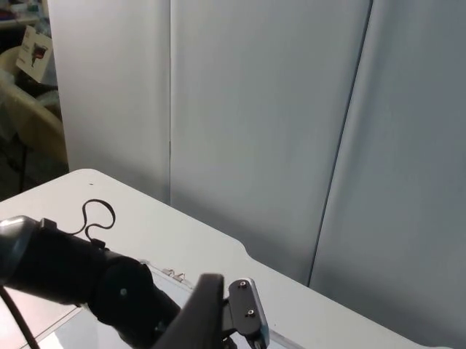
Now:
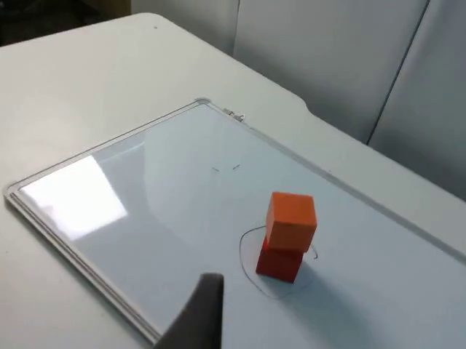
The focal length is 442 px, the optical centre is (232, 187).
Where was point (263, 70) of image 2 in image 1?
[201, 213]
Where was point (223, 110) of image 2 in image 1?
[162, 270]
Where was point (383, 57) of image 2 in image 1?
[307, 202]
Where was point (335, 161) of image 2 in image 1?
[279, 311]
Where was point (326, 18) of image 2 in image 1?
[250, 169]
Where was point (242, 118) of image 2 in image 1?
[181, 278]
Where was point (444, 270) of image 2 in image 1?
out of view
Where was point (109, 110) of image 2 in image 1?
hidden
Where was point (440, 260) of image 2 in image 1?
out of view
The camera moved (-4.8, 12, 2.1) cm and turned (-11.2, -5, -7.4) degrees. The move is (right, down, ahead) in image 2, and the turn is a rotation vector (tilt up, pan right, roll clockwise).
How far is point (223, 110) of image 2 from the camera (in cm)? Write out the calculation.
In image 1: (162, 270)
Lens distortion: small
Without the rotation = (162, 270) rotated by (11.2, 5, 7.4) degrees = (198, 175)
Shift in y = 175 − 110 = 65 px
Pixels from centre = 175 − 187 = -12 px
Depth = (focal length × move down − pixels from centre × move ahead) ÷ shift = (442 × 12 − (-12) × 2.1) ÷ 65 = (5304 − (-25.2)) ÷ 65 = 5329.2 ÷ 65 = 82.0 cm
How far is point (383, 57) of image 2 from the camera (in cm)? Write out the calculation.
In image 1: (307, 202)
Lens distortion: small
Without the rotation = (307, 202) rotated by (11.2, 5, 7.4) degrees = (351, 127)
Shift in y = 127 − 57 = 70 px
Pixels from centre = 127 − 187 = -60 px
Depth = (focal length × move down − pixels from centre × move ahead) ÷ shift = (442 × 12 − (-60) × 2.1) ÷ 70 = (5304 − (-126)) ÷ 70 = 5430 ÷ 70 = 77.6 cm
